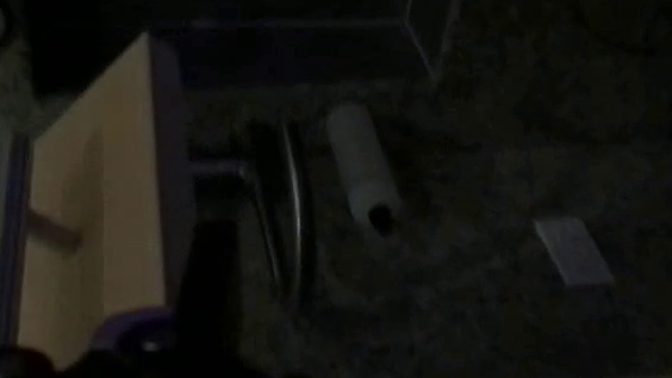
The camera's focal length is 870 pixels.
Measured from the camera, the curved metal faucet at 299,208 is 33.1 inches away.
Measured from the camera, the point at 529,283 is 43.4 inches away.
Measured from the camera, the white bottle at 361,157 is 43.2 inches away.
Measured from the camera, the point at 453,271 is 43.3 inches away.
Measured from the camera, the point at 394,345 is 39.7 inches away.
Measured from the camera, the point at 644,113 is 50.9 inches away.
